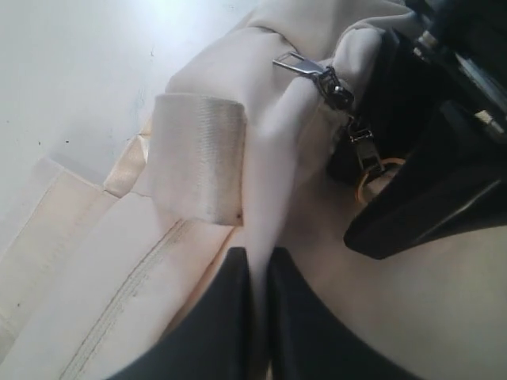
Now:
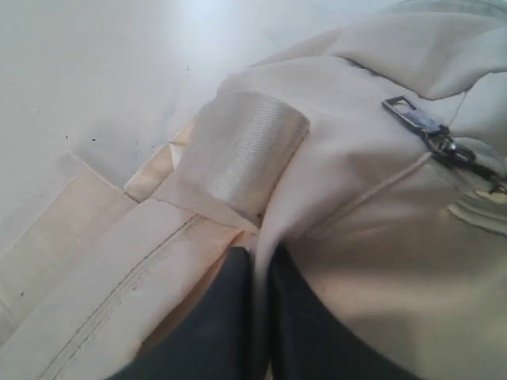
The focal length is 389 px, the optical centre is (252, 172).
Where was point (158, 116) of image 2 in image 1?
[128, 108]
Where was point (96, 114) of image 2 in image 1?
[65, 115]
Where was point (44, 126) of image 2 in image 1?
[15, 135]
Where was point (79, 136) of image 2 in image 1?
[52, 140]
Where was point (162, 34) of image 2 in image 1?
[120, 24]
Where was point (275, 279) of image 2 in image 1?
on the gripper
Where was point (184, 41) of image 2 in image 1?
[143, 27]
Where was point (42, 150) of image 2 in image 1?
[17, 160]
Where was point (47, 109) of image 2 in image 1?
[16, 118]
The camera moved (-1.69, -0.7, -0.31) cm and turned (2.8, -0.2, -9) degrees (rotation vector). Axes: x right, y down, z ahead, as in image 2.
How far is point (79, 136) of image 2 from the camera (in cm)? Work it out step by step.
In image 1: (52, 140)
Lens distortion: small
Without the rotation = (52, 140) rotated by (-2.8, 0.2, 9) degrees = (61, 128)
Disparity in x = 61 - 79 = -18 px
Pixels from centre = 61 - 252 = -191 px
Depth = (focal length × move right - pixels from centre × move ahead) / disparity = (389 × (-1.69) - (-191) × (-0.31)) / (-18) = (-657.41 - 59.21) / (-18) = -716.62 / (-18) = 39.8 cm
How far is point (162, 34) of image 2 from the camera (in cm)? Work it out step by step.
In image 1: (120, 24)
Lens distortion: small
Without the rotation = (120, 24) rotated by (-2.8, 0.2, 9) degrees = (147, 27)
Disparity in x = 147 - 162 = -15 px
Pixels from centre = 147 - 252 = -105 px
Depth = (focal length × move right - pixels from centre × move ahead) / disparity = (389 × (-1.69) - (-105) × (-0.31)) / (-15) = (-657.41 - 32.55) / (-15) = -689.96 / (-15) = 46.0 cm
